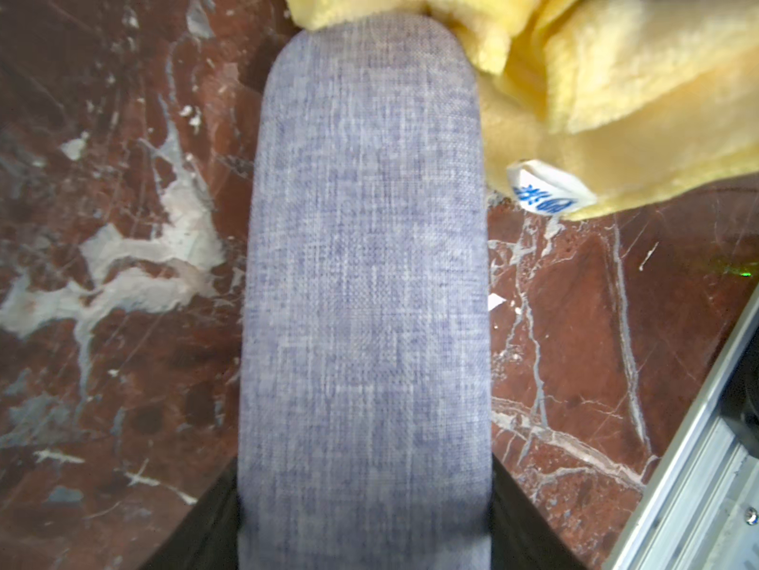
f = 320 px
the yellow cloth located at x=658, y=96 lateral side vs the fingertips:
Right.
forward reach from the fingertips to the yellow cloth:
28 mm.
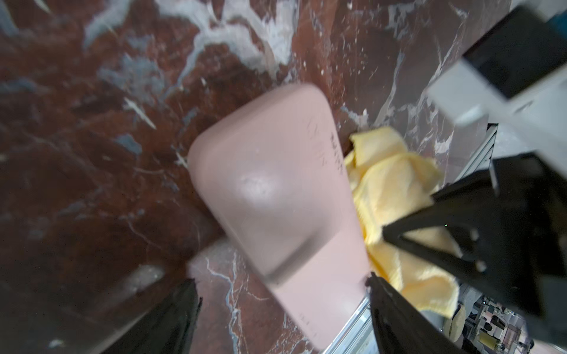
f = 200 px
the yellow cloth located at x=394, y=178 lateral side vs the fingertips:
Right.
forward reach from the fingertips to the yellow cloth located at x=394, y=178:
74 mm.
